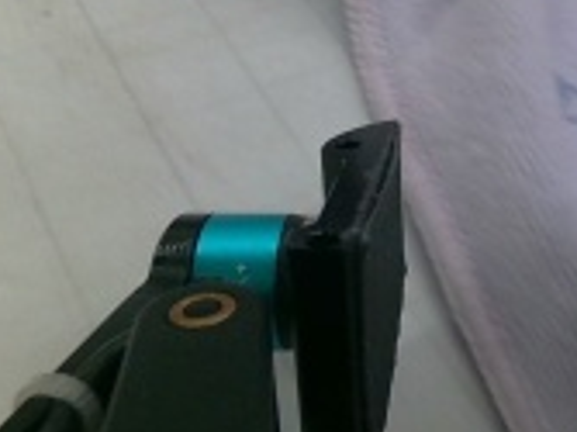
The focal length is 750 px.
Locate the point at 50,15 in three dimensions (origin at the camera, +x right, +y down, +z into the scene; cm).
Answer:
(-4.2, -3.7, 14.6)

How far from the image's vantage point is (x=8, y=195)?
125mm

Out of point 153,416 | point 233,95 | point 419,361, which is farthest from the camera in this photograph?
point 233,95

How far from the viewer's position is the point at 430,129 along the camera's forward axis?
124 millimetres

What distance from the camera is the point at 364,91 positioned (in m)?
0.135

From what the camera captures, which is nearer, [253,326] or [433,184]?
[253,326]

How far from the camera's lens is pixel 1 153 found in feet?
0.423

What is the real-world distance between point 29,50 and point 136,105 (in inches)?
0.85

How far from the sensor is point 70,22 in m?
0.145

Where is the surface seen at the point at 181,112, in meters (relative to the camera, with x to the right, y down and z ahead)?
(-0.018, -0.018, 0.136)

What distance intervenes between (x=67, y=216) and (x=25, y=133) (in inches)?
0.69

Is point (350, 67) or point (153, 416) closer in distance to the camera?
point (153, 416)

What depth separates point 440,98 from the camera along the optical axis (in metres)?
0.131

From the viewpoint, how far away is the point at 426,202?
11.0 cm

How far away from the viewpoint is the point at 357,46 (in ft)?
0.470

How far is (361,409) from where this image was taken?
74 mm

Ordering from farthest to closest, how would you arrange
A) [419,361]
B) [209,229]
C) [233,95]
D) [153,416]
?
[233,95] > [419,361] > [209,229] > [153,416]

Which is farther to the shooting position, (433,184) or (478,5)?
(478,5)

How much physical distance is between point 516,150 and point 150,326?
7.4 centimetres

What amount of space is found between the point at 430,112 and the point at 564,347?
5.0 cm

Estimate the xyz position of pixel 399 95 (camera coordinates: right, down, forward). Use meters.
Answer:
(0.019, -0.021, 0.131)
